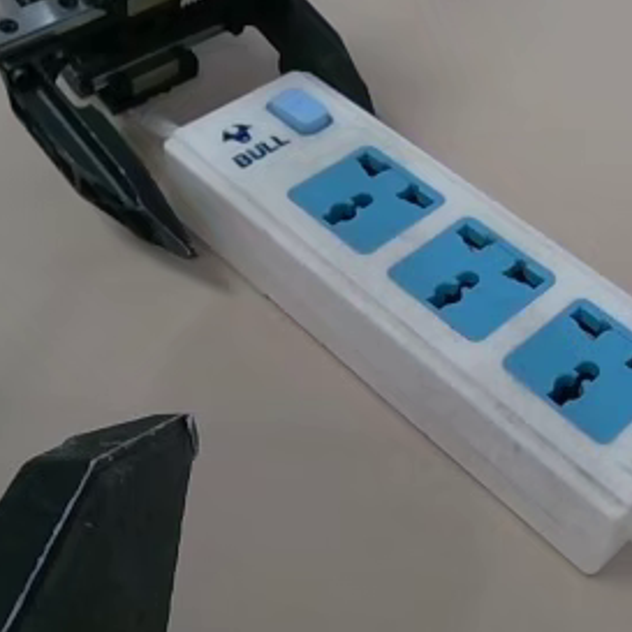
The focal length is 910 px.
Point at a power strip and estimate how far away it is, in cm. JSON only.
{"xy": [570, 397], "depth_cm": 22.6}
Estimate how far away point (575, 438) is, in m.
0.218
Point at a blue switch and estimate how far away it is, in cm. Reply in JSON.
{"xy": [299, 107], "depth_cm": 28.2}
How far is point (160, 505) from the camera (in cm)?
9.4
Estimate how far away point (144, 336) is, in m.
0.271
